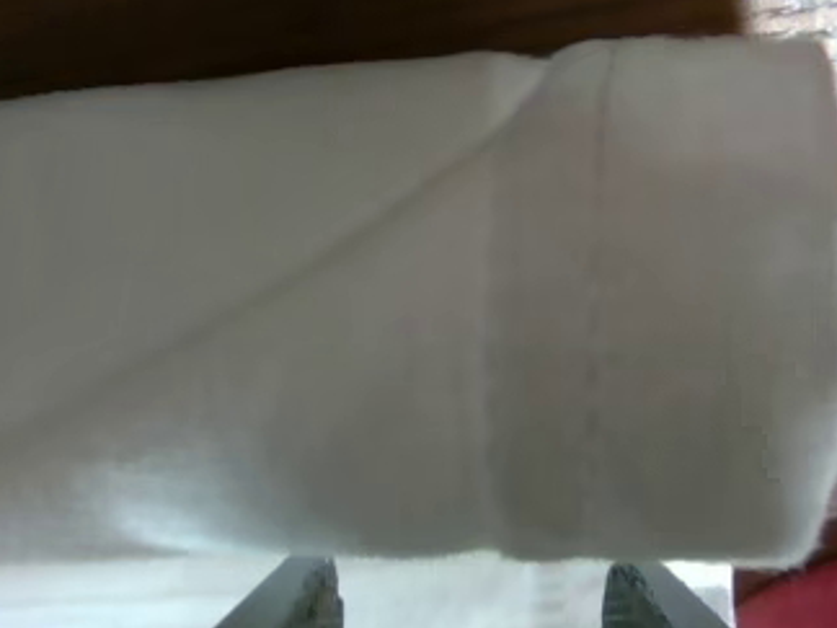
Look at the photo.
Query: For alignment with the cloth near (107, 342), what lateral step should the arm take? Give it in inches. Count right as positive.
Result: -1.3
